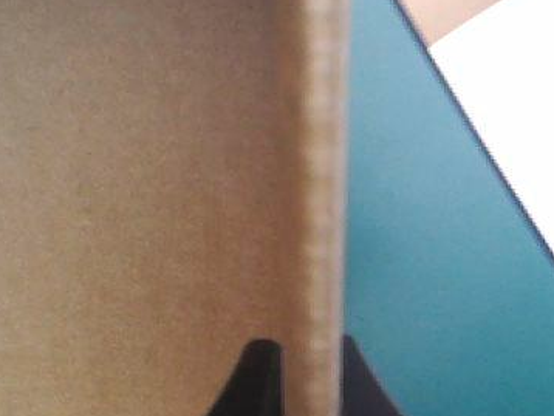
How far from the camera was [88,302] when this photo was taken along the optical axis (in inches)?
7.12

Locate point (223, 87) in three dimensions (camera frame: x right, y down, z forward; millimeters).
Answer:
(-12, -26, 166)

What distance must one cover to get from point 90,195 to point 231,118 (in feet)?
0.121

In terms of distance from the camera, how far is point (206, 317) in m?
0.179

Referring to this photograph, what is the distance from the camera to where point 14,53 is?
16.8 cm

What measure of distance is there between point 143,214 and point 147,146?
16mm

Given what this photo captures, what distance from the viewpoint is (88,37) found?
0.545 feet

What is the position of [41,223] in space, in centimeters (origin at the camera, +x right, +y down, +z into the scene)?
(-5.4, 0.4, 17.7)

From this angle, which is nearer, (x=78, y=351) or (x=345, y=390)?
(x=345, y=390)

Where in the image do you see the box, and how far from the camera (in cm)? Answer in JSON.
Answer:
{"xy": [28, 167], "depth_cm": 17.4}

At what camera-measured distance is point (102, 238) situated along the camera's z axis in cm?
17.7

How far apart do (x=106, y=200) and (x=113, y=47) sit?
3.4 cm

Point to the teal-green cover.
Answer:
(460,370)

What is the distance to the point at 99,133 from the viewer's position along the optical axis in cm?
17.1

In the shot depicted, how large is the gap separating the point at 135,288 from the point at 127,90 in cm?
4.6

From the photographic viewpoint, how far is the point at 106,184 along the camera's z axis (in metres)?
0.173

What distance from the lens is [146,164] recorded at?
0.171m
